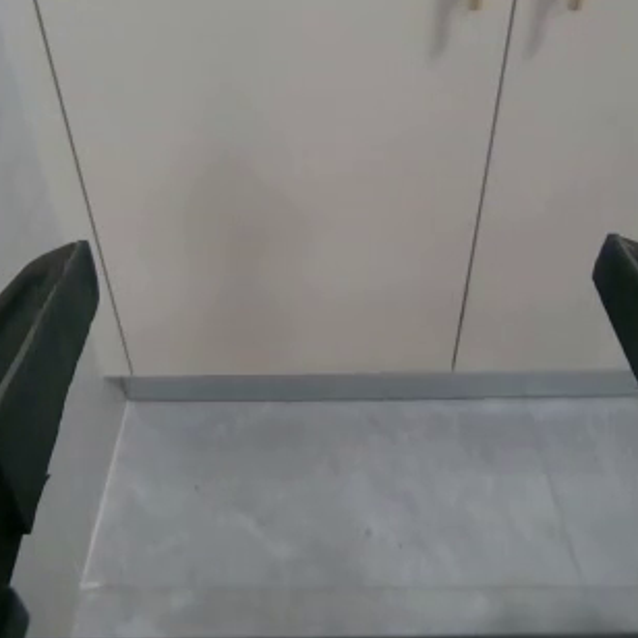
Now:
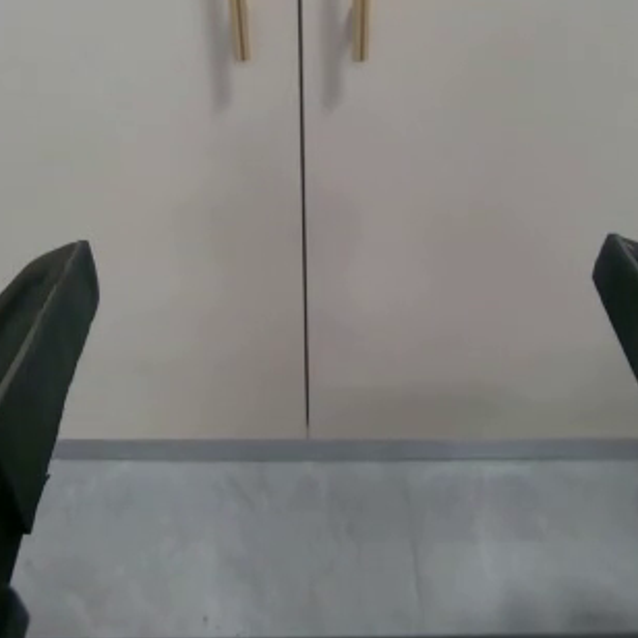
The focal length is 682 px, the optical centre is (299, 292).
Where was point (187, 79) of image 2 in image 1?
[414, 27]
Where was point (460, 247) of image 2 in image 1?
[622, 183]
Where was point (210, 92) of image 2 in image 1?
[431, 39]
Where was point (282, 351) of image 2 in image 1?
[446, 284]
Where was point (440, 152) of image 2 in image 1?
[620, 93]
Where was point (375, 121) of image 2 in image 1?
[569, 65]
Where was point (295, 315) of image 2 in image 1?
[464, 249]
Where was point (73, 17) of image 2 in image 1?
out of view
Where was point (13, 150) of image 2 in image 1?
[246, 92]
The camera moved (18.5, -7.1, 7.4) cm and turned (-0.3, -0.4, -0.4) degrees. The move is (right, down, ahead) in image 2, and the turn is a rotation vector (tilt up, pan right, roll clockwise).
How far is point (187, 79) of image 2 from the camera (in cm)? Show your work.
Same point in image 1: (414, 27)
Lens distortion: small
Without the rotation = (414, 27) rotated by (0.3, 0.4, 0.4) degrees = (421, 23)
Parallax in x = 421 - 187 = 234 px
Pixels from centre = 421 - 299 = 122 px
Depth = (focal length · move right - pixels from centre · move ahead) / parallax = (682 · 18.5 - 122 · 7.4) / 234 = (12617 - 902.8) / 234 = 11714.2 / 234 = 50.1 cm
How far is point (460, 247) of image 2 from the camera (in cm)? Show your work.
Same point in image 1: (622, 183)
Lens distortion: small
Without the rotation = (622, 183) rotated by (0.3, 0.4, 0.4) degrees = (629, 181)
Parallax in x = 629 - 460 = 169 px
Pixels from centre = 629 - 299 = 330 px
Depth = (focal length · move right - pixels from centre · move ahead) / parallax = (682 · 18.5 - 330 · 7.4) / 169 = (12617 - 2442) / 169 = 10175 / 169 = 60.2 cm
